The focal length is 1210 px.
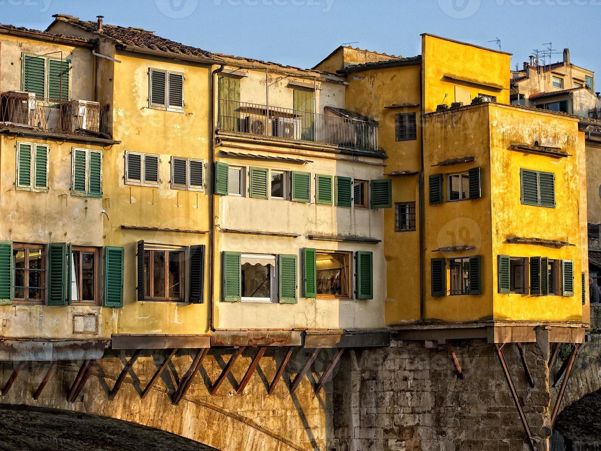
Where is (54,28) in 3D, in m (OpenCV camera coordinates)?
(-6.93, -5.54, 34.31)

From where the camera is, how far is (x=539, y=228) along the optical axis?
3476 cm

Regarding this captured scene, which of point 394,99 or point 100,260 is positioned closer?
point 100,260

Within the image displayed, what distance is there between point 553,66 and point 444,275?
35.4 metres

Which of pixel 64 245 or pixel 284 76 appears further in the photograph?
pixel 284 76

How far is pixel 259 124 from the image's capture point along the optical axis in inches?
1366

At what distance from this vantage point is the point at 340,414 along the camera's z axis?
118 feet

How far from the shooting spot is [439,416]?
34.8 meters

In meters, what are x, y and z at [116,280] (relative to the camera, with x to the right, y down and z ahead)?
(-4.58, 1.37, 30.36)

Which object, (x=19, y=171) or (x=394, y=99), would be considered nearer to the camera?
(x=19, y=171)

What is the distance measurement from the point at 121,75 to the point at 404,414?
12.7 metres

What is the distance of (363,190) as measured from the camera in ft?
118

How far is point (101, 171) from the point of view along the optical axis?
101 ft

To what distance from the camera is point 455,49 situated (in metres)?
36.5

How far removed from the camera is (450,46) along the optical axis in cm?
3641

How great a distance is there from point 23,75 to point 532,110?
47.2ft

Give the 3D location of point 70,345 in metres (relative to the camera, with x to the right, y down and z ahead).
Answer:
(-5.59, 2.91, 29.52)

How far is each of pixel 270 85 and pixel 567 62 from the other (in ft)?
117

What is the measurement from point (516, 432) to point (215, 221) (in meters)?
10.2

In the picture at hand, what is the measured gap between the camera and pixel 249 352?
34321 millimetres

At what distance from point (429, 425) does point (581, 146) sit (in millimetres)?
9809
